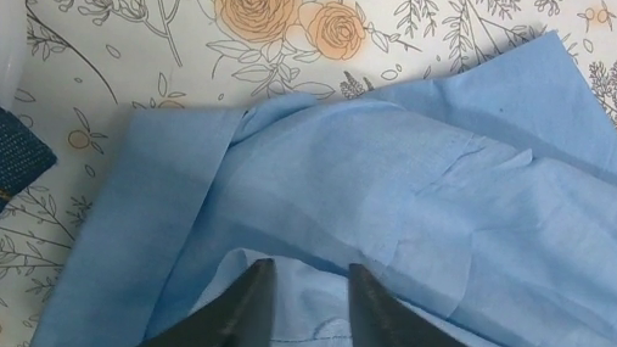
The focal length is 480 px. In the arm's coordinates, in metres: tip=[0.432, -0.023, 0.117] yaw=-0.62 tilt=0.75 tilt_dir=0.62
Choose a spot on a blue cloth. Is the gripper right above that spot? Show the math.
Blue cloth: at (487, 191)
Where the gripper would land: (268, 230)
Gap right in the picture ≈ 0.104 m
Gap up in the picture ≈ 0.015 m
Picture right, in the arm's axes = (cos(yaw), sin(yaw)) = (cos(-0.62), sin(-0.62)) = (0.814, -0.581)
Picture up, in the arm's axes = (-sin(yaw), cos(yaw)) = (0.581, 0.814)
Move = gap right * picture right + gap up * picture up = 0.104 * (0.814, -0.581) + 0.015 * (0.581, 0.814) = (0.093, -0.048) m
New position = tip + move = (0.432, -0.023) + (0.093, -0.048) = (0.525, -0.071) m
Length of the move = sqrt(0.093^2 + (-0.048)^2) = 0.105 m
Lined up (within 0.02 m)? 0.105 >= 0.02, so no
